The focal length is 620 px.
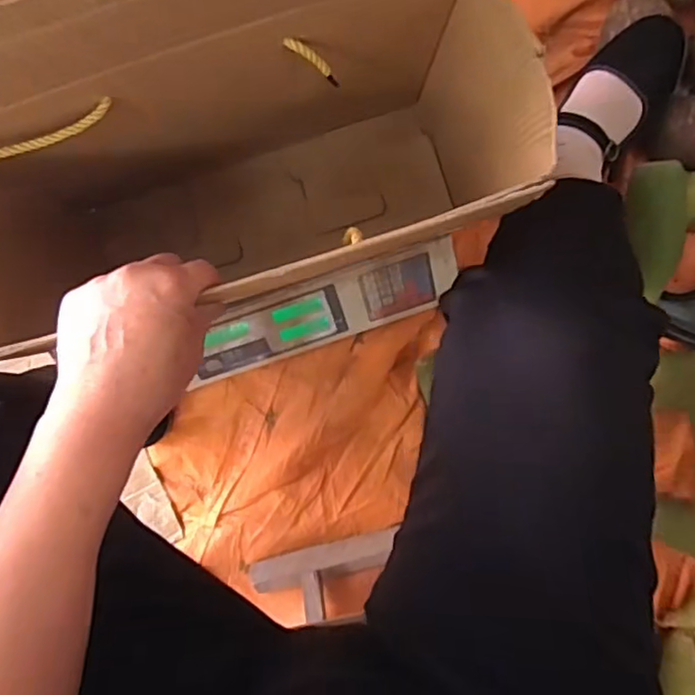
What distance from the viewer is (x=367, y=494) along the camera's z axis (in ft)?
2.38

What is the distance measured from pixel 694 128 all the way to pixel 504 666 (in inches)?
22.10

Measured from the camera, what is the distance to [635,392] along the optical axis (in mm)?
342

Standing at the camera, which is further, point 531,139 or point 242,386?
point 242,386

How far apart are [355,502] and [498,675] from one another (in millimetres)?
373

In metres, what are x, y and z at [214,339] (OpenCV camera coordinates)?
(-0.146, -0.013, 0.661)

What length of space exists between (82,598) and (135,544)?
0.14 meters

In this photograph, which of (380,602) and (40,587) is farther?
(380,602)

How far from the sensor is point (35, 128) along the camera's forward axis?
1.214 ft

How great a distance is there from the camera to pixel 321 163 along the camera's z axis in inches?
23.51

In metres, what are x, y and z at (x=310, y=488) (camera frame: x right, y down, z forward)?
(-0.046, 0.155, 0.721)

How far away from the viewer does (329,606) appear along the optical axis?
0.72m

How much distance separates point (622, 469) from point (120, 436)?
0.26 m

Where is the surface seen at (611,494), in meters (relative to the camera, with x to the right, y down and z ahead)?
(0.137, 0.075, 0.346)

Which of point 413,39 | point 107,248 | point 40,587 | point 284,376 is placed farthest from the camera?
point 284,376

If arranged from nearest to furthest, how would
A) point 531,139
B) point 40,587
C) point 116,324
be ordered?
point 40,587
point 116,324
point 531,139

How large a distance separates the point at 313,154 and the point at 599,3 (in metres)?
0.40

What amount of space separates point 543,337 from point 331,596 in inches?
19.86

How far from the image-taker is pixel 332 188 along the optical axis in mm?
605

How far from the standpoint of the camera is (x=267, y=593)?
746 mm

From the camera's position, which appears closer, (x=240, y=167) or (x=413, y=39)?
(x=413, y=39)

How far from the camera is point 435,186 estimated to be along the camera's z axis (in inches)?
23.62

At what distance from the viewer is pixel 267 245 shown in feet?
2.02
